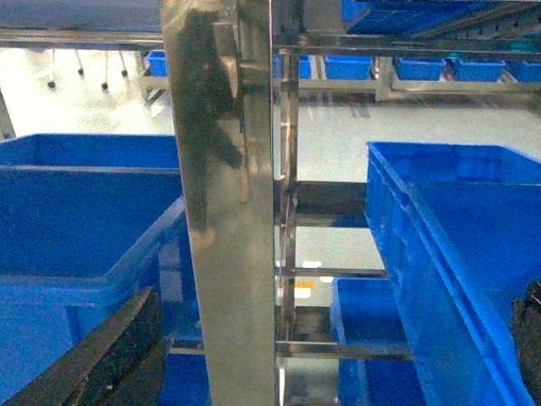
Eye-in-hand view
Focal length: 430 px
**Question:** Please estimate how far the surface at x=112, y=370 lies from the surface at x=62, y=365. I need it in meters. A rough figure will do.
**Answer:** 0.01 m

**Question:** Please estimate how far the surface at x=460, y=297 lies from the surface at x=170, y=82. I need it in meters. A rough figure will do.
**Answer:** 0.30 m

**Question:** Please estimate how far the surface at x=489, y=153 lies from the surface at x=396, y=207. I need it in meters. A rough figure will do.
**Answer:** 0.44 m

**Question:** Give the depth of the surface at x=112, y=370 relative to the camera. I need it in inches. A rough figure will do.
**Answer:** 3 in

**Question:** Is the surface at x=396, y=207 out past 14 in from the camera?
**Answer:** Yes

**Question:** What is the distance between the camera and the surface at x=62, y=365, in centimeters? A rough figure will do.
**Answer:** 8 cm

